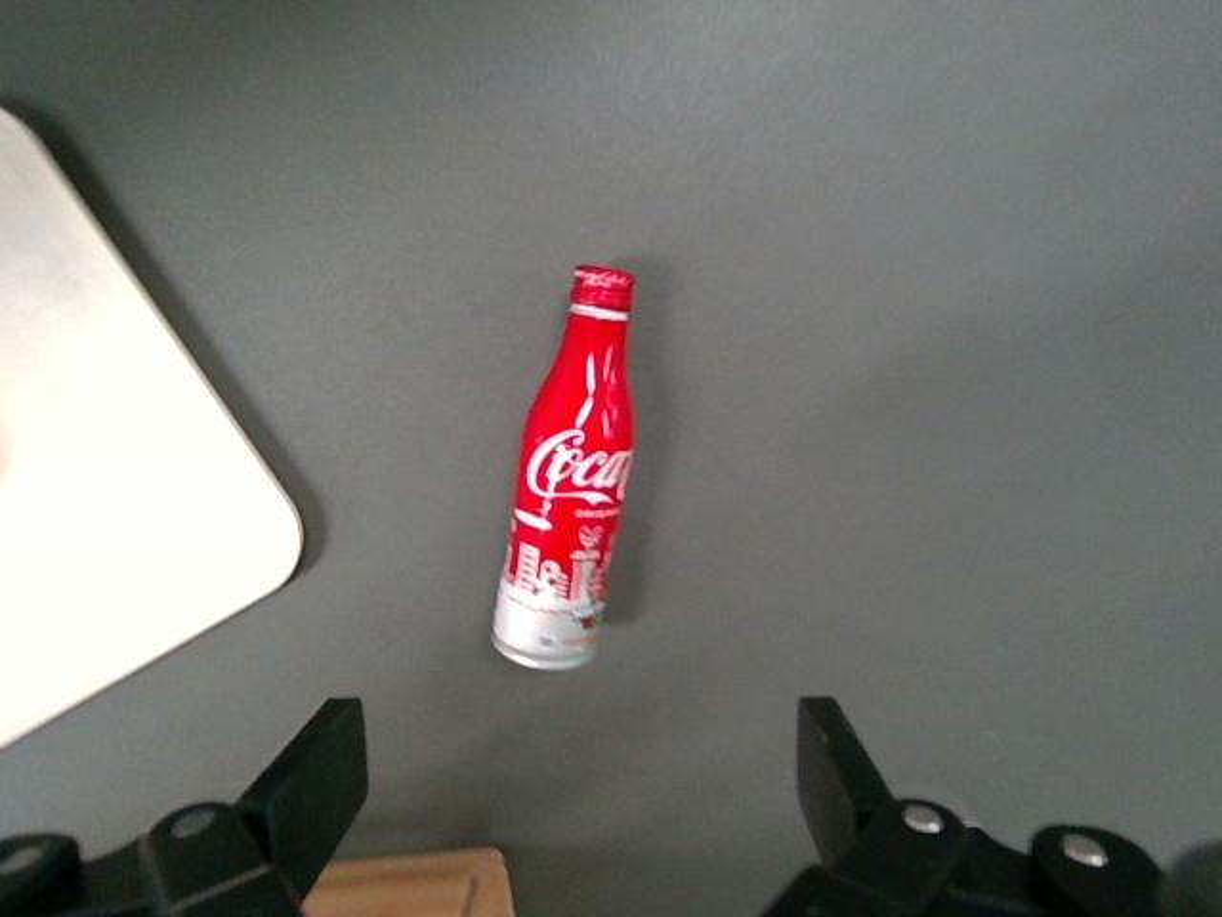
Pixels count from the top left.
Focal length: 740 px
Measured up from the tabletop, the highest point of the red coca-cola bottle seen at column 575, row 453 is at 1.9in.
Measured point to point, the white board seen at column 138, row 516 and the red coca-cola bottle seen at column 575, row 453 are 9.2in apart.
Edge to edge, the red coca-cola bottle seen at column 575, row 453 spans 1.9in.
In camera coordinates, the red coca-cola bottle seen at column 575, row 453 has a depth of 12.6in.
